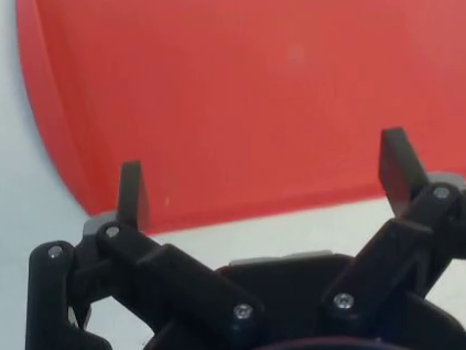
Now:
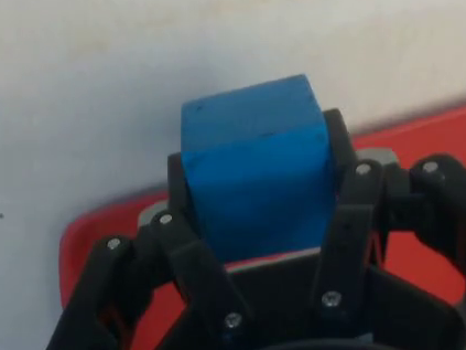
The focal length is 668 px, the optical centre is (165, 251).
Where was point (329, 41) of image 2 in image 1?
out of view
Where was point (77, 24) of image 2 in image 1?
out of view
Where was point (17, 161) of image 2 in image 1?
out of view
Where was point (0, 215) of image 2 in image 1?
out of view
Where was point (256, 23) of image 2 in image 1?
out of view
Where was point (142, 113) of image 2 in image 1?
out of view
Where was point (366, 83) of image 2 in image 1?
out of view
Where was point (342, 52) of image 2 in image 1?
out of view
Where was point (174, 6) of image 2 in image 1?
out of view
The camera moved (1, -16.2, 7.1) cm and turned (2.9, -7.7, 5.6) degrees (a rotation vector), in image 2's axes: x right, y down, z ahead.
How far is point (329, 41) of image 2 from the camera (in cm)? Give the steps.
Match in image 1: out of view, so can't triangulate
Estimated depth ≈ 32.4 cm
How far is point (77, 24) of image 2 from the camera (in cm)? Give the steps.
Match in image 1: out of view, so can't triangulate
Estimated depth ≈ 32.2 cm
